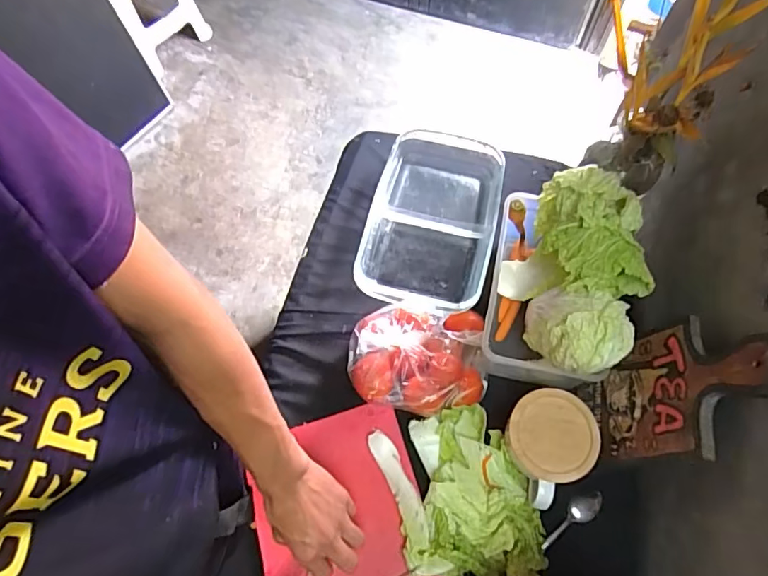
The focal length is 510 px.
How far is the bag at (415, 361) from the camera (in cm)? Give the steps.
Edge pixels: (347, 373), (482, 373)
Real size ≈ 16.6 cm
Apparent size = 482 - 347 = 135 px
Distance from the camera = focal length · real size / apparent size = 510 · 16.6 / 135 = 62.7 cm
